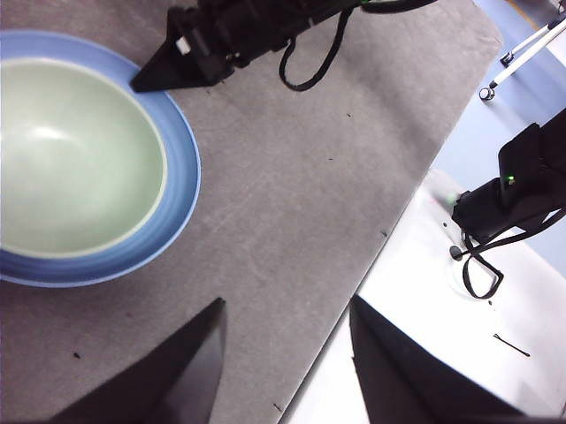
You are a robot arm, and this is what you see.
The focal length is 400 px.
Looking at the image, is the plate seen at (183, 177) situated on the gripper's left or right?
Left
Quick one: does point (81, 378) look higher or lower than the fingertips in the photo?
Lower
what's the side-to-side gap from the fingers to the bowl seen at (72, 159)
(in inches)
Left by 6.7 in
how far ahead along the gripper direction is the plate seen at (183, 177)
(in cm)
21.5 cm
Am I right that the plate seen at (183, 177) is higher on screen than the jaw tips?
Yes
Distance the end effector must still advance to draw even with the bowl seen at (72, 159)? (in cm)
20.5 cm
